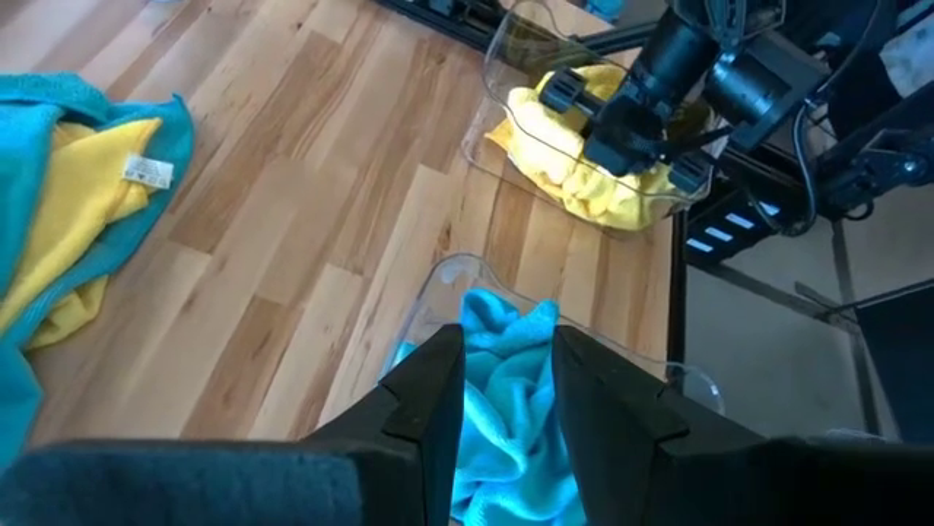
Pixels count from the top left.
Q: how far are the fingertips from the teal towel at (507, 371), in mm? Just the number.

242

